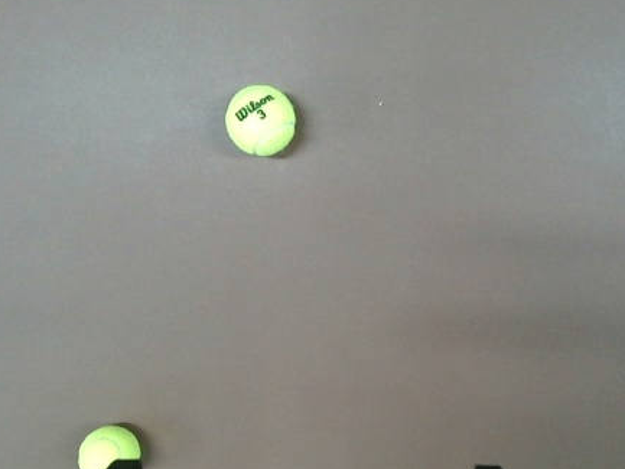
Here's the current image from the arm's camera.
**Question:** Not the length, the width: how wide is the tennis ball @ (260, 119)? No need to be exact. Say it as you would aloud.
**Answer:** seven centimetres

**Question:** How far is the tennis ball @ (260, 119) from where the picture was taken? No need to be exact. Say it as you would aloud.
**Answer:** fifty-three centimetres

